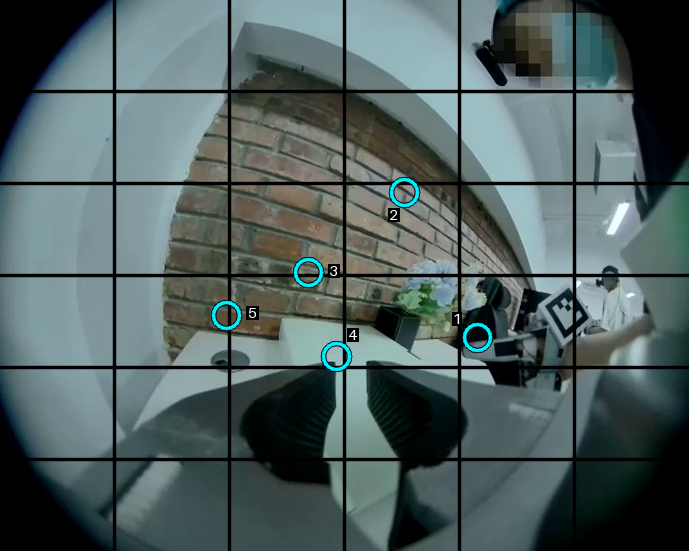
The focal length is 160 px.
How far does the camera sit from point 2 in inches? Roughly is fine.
17 inches
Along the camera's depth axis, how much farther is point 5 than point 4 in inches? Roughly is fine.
3 inches
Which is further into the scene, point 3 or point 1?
point 1
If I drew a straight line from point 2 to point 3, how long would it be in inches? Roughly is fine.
14 inches
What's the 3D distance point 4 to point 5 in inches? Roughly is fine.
10 inches
